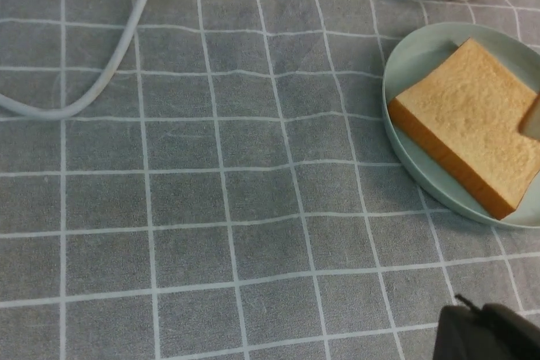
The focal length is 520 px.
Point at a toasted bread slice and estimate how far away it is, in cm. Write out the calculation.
Position in the image: (458, 113)
Edges: (428, 74), (535, 175)
Span in pixels = sqrt((535 - 428)^2 + (175 - 74)^2) = 147 px
Actual span: about 10.4 cm
Depth = focal length * actual span / span in pixels = 520 * 10.4 / 147 = 36.8 cm
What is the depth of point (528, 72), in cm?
42.6
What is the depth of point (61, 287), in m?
0.273
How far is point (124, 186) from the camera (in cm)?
30.7
